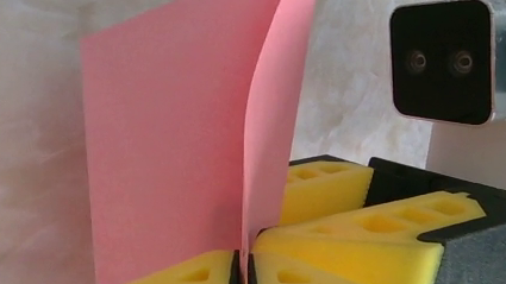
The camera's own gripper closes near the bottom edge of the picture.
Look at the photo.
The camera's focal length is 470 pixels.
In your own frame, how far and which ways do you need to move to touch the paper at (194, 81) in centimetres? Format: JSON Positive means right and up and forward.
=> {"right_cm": -1.3, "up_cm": 2.4, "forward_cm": 4.2}
